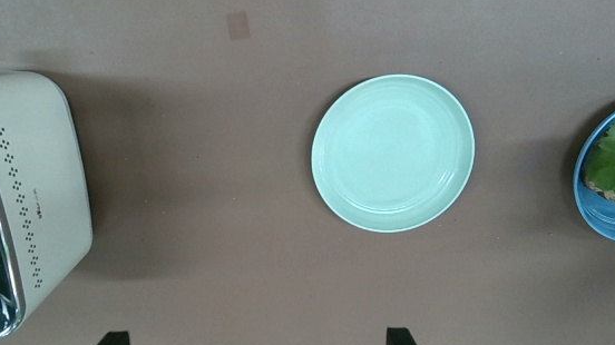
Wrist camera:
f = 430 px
width across the plate at (392, 144): 8in.
the lettuce leaf at (613, 163) to the toaster at (9, 205) dist: 26in.
more distant of the plate at (392, 144) / the toaster: The plate.
